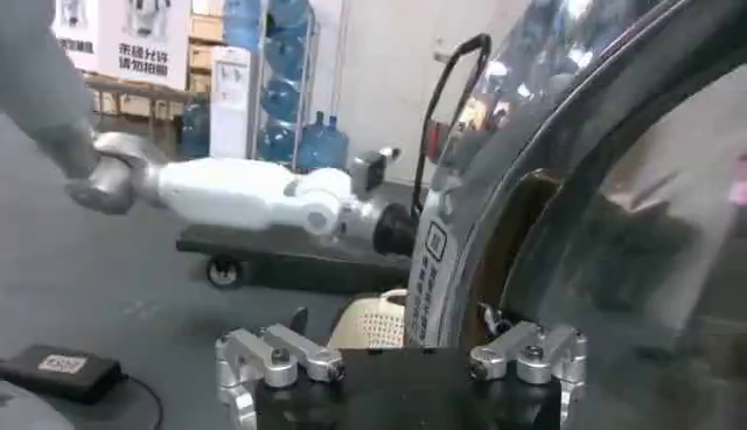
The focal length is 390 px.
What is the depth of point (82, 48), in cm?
306.7
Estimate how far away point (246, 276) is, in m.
1.280
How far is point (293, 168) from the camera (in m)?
3.061
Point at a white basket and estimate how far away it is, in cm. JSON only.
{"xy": [369, 327], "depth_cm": 93.4}
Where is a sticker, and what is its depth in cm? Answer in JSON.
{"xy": [58, 363], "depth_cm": 76.0}
